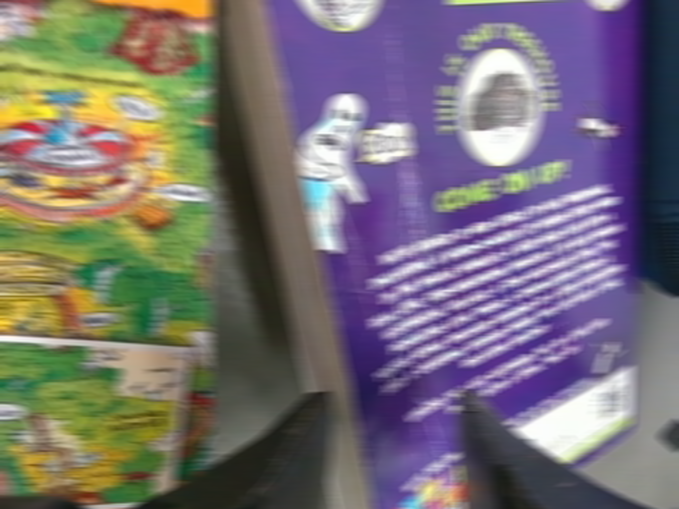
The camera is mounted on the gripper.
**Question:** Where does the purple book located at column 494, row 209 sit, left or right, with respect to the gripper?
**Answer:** right

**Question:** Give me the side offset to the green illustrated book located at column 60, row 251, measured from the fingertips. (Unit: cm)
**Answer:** 6.2cm to the left

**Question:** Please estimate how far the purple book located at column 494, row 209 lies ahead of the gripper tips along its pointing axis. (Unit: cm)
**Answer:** approx. 4.4cm

